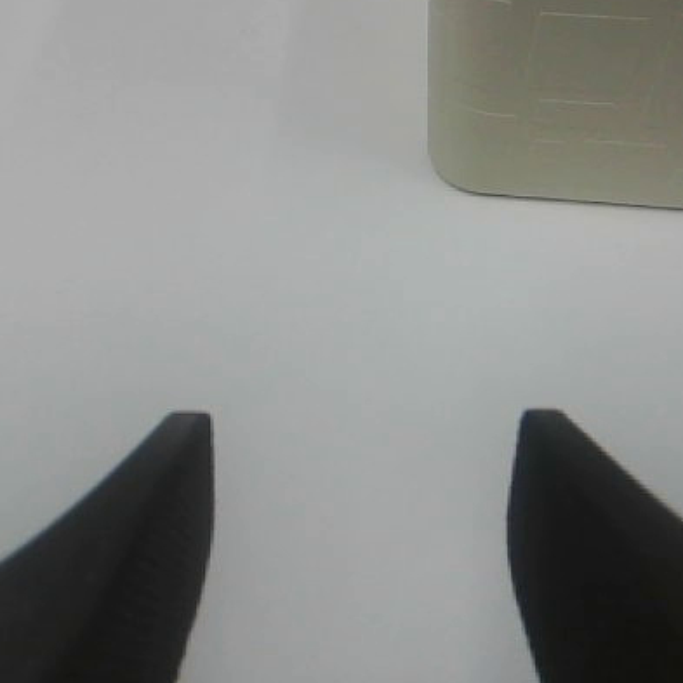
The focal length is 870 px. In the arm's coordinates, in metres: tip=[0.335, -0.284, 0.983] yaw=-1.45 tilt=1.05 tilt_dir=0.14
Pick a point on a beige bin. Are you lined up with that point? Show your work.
Beige bin: at (666, 35)
Spot straight below the gripper: below the image
Error right in the image: about 0.121 m
Error up in the image: about 0.231 m
Image right, in the arm's axes = (cos(yaw), sin(yaw)) = (cos(-1.45), sin(-1.45)) = (0.121, -0.993)
Image up, in the arm's axes = (-sin(yaw), cos(yaw)) = (0.993, 0.121)
Move = error right * image right + error up * image up = 0.121 * (0.121, -0.993) + 0.231 * (0.993, 0.121) = (0.244, -0.092) m
Goal = tip + move = (0.335, -0.284) + (0.244, -0.092) = (0.579, -0.376) m
Distance to move = sqrt(0.244^2 + (-0.092)^2) = 0.261 m
Lined up (within 0.02 m)? 0.261 >= 0.02, so no
